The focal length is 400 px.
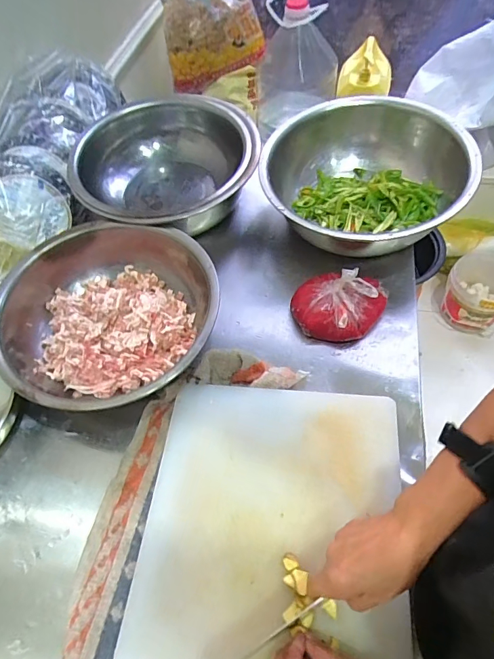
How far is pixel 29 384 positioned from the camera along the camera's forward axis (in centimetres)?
55.4

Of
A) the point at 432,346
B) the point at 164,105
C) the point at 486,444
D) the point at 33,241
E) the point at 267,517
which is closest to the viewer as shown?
the point at 486,444

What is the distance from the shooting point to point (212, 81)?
153.6 cm

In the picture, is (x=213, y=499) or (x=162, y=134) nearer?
(x=213, y=499)

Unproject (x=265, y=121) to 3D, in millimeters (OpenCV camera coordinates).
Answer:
(75, -848, 1671)

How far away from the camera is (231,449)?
1.805 ft

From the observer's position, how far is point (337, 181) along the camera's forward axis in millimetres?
842

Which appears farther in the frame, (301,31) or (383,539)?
(301,31)

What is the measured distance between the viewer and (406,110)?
81.1 cm

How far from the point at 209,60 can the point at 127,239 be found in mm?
1078

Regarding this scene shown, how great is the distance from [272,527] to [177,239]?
0.47 meters

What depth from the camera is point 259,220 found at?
0.83 meters

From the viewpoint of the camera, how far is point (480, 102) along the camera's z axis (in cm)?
130.8

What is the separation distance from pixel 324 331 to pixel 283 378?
0.11 meters

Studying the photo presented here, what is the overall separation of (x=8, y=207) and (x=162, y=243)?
31.3 centimetres

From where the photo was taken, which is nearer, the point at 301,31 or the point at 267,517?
the point at 267,517

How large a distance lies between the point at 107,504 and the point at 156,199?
619mm

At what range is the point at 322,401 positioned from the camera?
1.924 feet

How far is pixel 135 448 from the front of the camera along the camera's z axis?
0.58 m

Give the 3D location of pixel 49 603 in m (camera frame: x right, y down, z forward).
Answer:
(-0.249, 0.346, 0.501)

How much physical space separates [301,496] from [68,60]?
41.12 inches

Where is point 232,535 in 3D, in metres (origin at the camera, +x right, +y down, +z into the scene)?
(-0.019, 0.259, 0.499)

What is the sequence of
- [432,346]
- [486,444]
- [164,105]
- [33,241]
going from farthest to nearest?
1. [432,346]
2. [164,105]
3. [33,241]
4. [486,444]
